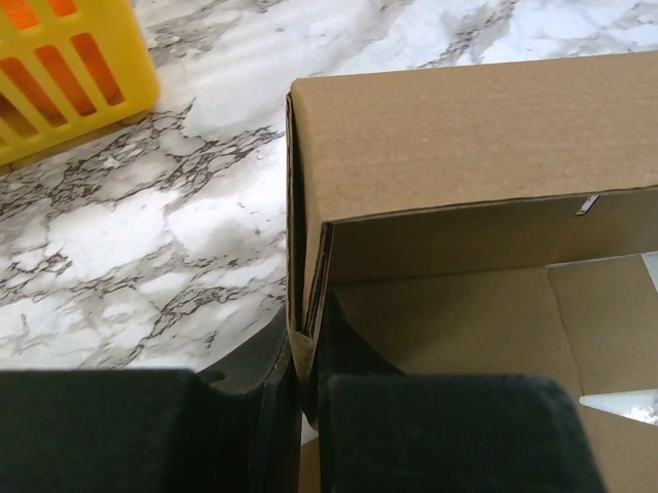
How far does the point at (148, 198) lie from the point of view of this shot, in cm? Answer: Around 20.1 cm.
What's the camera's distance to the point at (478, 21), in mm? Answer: Close to 251 mm.
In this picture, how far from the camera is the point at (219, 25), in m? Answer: Maybe 0.252 m.
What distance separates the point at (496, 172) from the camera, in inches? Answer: It's roughly 2.7 in from the lens.
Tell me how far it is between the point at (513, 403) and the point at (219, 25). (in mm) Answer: About 282 mm apart.
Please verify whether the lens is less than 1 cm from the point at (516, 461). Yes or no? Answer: No.
